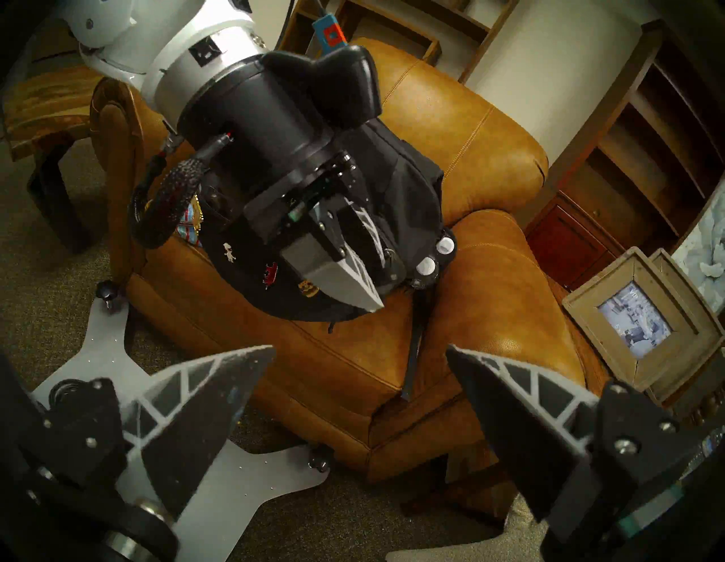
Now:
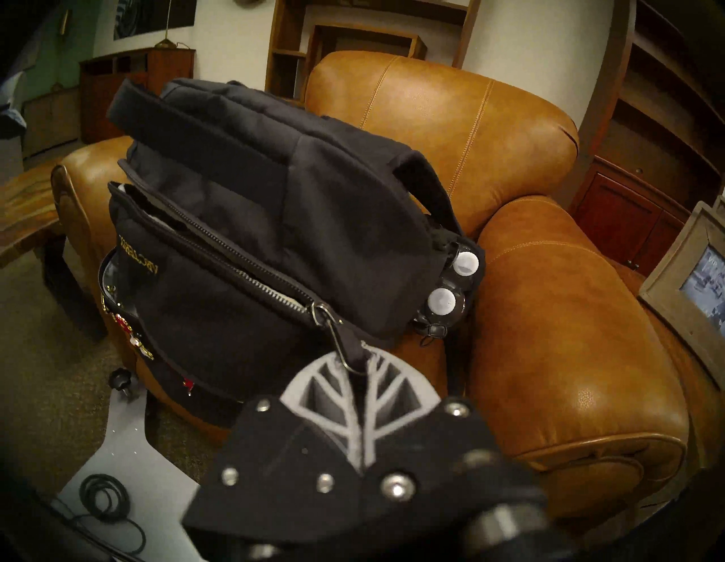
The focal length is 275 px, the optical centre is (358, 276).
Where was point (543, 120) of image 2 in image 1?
[523, 152]
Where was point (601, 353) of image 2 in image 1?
[522, 318]
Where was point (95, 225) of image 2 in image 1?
[149, 140]
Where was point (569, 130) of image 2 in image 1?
[542, 165]
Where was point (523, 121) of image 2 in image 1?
[507, 148]
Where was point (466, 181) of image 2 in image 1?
[450, 185]
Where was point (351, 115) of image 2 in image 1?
hidden
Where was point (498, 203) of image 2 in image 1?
[470, 208]
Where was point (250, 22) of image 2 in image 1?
out of view
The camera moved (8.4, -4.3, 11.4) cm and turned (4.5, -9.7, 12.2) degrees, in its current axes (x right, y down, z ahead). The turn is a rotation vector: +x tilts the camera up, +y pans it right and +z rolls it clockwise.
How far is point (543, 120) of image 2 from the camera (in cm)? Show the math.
Same point in image 1: (523, 152)
Lens distortion: too large to triangulate
Estimated depth ≈ 62.9 cm
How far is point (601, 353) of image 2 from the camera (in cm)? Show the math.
Same point in image 1: (522, 318)
Lens distortion: too large to triangulate
Estimated depth ≈ 23.1 cm
